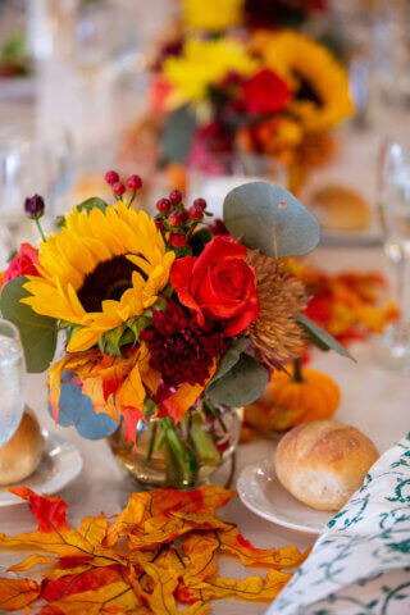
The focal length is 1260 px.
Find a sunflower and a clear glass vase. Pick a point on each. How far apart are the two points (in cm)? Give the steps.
Sunflower: at (100, 272), depth ≈ 101.4 cm
Clear glass vase: at (180, 446), depth ≈ 106.6 cm
Difference in the image plane ≈ 15.9 cm
Depth difference = 106.6 − 101.4 = 5.2 cm
Distance = √(difference in the image plane² + depth difference²) = √(15.9² + 5.2²) = 16.7 cm
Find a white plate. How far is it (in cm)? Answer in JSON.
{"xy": [277, 500], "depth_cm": 106.2}
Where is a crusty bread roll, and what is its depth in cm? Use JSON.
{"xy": [324, 463], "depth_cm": 103.7}
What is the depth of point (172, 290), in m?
0.99
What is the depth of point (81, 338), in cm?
96.8
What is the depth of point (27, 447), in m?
1.07
